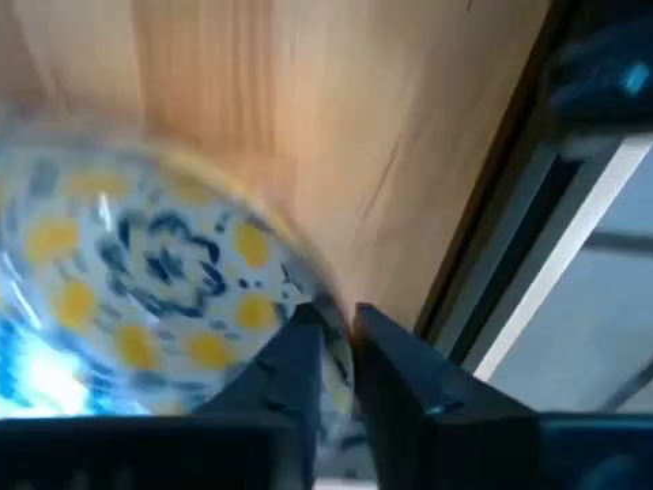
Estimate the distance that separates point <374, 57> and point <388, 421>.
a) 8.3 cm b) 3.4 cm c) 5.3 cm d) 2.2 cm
a
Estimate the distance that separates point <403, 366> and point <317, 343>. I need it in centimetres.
1.7 cm
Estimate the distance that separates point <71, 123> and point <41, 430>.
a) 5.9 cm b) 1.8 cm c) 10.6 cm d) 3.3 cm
c
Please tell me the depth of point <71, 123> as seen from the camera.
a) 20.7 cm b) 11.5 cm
b
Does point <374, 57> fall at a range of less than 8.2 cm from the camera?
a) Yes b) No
b
